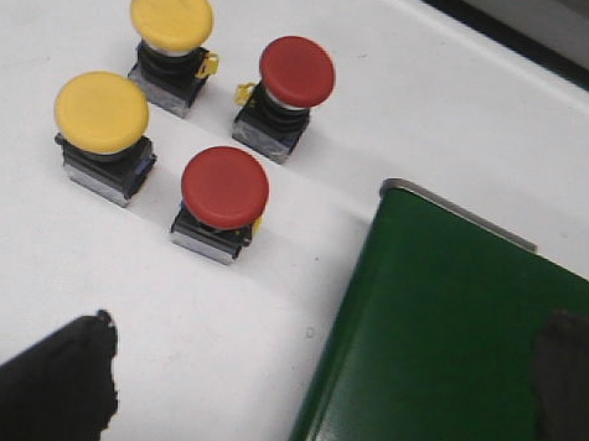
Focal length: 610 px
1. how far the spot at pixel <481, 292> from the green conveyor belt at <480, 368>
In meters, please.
Best guess: 0.035 m.
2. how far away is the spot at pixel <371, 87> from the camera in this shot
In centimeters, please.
Estimated at 39.0 cm.
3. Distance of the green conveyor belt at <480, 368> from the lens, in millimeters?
274 mm.
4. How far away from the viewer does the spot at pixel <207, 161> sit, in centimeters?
Close to 27.1 cm.
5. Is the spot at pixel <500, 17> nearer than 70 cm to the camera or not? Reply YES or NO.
YES.
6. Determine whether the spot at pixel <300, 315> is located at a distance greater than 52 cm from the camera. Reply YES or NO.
NO.
